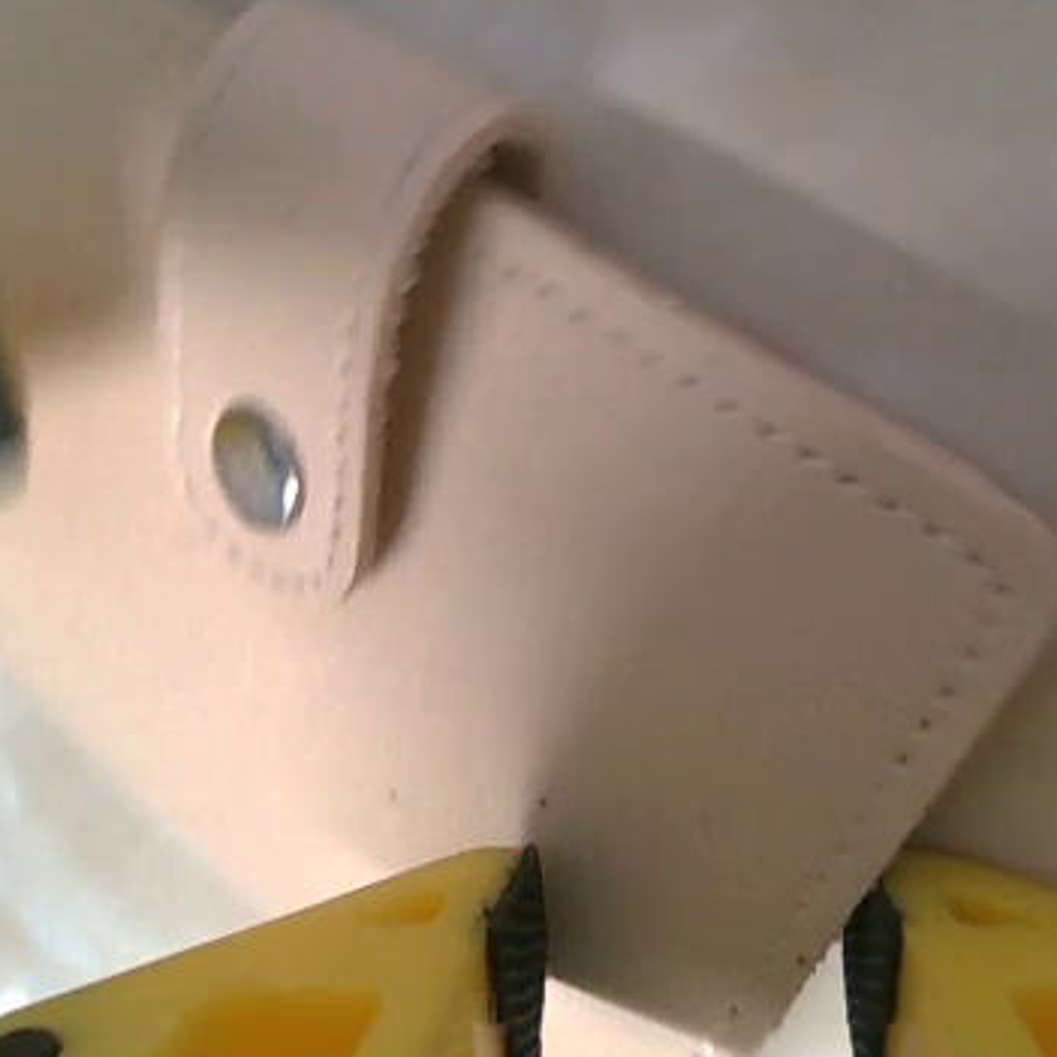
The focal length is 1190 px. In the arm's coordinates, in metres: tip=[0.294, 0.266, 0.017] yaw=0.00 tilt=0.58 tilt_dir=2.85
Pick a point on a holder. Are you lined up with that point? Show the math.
Holder: pixel (661, 600)
Where the gripper would land: (698, 906)
Error right in the image ≈ 0.000 m
Error up in the image ≈ 0.028 m
Image right, in the arm's axes = (cos(yaw), sin(yaw)) = (cos(0.00), sin(0.00)) = (1.000, 0.000)
Image up, in the arm's axes = (-sin(yaw), cos(yaw)) = (0.000, 1.000)
Move = error right × image right + error up × image up = 0.000 × (1.000, 0.000) + 0.028 × (0.000, 1.000) = (0.000, 0.028) m
Target = tip + move = (0.294, 0.266) + (0.000, 0.028) = (0.294, 0.294) m
Length of the move = √(0.000² + 0.028²) = 0.028 m
Lined up (within 0.02 m)? 0.028 ≥ 0.02, so no
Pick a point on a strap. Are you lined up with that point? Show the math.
Strap: pixel (314, 326)
Where the gripper would land: (698, 906)
Error right in the image ≈ -0.024 m
Error up in the image ≈ 0.046 m
Image right, in the arm's axes = (cos(yaw), sin(yaw)) = (cos(0.00), sin(0.00)) = (1.000, 0.000)
Image up, in the arm's axes = (-sin(yaw), cos(yaw)) = (0.000, 1.000)
Move = error right × image right + error up × image up = -0.024 × (1.000, 0.000) + 0.046 × (0.000, 1.000) = (-0.024, 0.046) m
Target = tip + move = (0.294, 0.266) + (-0.024, 0.046) = (0.270, 0.312) m
Length of the move = √((-0.024)² + 0.046²) = 0.052 m
Lined up (within 0.02 m)? 0.052 ≥ 0.02, so no
